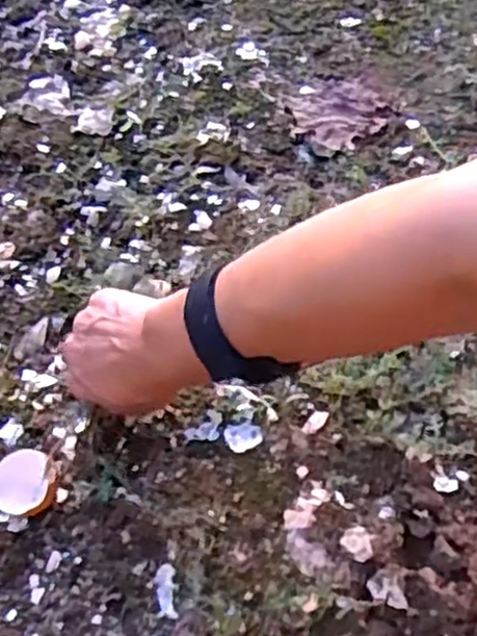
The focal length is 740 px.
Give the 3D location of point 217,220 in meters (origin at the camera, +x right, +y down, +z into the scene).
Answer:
(-0.020, -0.094, 0.702)

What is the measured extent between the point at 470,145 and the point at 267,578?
1.535 feet

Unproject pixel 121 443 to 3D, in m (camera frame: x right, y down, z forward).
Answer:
(-0.090, 0.095, 0.564)

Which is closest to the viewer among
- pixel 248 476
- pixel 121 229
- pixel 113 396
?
pixel 113 396

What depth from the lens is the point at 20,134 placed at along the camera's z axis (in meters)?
0.801

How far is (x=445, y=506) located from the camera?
514 millimetres

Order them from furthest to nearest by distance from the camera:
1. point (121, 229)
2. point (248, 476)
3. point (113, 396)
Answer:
1. point (121, 229)
2. point (248, 476)
3. point (113, 396)

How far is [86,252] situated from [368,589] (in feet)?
1.251

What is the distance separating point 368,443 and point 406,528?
6.3 centimetres

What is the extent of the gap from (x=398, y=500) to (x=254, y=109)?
46.0 cm

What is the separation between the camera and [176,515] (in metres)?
0.521

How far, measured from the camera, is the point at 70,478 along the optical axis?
21.68 inches

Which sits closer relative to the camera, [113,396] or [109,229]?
[113,396]

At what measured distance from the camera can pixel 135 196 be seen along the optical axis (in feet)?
2.366

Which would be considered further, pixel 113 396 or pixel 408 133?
pixel 408 133

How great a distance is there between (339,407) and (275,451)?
57 mm

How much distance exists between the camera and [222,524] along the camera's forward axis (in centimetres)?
52.3

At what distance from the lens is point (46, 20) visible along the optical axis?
3.064 feet

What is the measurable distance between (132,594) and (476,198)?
14.30 inches

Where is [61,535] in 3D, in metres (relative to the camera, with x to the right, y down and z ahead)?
(-0.125, 0.153, 0.526)

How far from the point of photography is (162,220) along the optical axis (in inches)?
27.53

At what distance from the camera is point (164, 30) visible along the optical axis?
89.9 centimetres
